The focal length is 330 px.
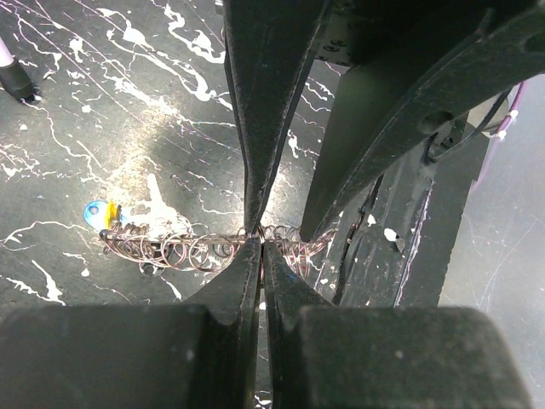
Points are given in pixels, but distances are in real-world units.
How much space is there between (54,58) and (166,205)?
0.503 ft

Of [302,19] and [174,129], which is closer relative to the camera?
[302,19]

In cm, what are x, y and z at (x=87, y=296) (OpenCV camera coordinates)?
(-14.4, 7.2, 26.6)

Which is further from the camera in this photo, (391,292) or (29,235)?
(391,292)

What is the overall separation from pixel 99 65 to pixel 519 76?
307mm

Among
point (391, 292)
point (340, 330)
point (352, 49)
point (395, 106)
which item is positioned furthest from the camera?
point (391, 292)

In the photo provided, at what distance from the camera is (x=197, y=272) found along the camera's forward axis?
29.7 centimetres

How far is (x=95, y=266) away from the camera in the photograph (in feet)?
0.89

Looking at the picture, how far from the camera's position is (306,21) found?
67 millimetres

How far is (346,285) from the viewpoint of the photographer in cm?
34.7

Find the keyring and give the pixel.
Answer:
[183, 251]

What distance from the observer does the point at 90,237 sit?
10.68 inches

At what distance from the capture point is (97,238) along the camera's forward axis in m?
0.27

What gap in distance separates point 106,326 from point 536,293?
0.55 metres

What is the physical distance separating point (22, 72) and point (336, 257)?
1.033ft

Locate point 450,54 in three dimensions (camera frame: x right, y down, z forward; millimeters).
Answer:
(39, -33, 70)

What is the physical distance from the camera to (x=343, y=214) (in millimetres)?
351

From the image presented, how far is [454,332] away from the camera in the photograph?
0.03 m

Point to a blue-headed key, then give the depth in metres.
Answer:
[94, 213], 0.274 metres
